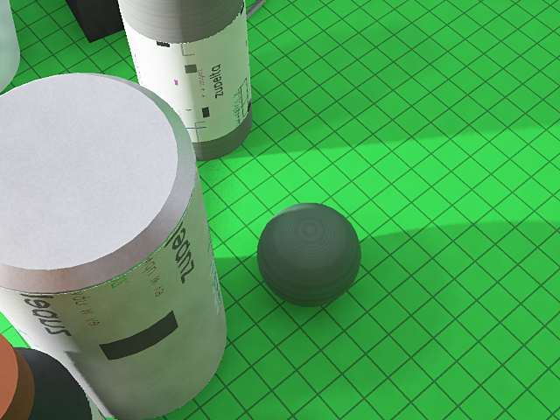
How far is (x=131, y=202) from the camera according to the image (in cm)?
18.4

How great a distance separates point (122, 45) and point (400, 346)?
0.197 meters

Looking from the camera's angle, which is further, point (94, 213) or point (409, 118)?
point (409, 118)

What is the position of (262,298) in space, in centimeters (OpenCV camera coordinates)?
(-0.7, 3.5, 30.3)

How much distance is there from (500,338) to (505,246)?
1.60 inches

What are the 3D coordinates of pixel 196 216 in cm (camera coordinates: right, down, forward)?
(-2.2, 0.2, 20.0)

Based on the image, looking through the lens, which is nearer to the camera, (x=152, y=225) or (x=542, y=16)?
(x=152, y=225)

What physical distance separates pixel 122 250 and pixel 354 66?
0.213 meters

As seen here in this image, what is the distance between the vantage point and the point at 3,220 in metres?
0.182

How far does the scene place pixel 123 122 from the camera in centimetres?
19.6

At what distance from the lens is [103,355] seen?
215mm

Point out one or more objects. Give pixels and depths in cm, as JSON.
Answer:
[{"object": "can", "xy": [108, 241], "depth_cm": 17.9}]

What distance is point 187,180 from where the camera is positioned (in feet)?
0.624

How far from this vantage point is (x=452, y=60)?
0.364 m

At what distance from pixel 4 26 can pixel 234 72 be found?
0.114 m

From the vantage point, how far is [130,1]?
10.31 inches

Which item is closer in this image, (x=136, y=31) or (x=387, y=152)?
(x=136, y=31)

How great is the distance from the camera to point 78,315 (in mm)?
189
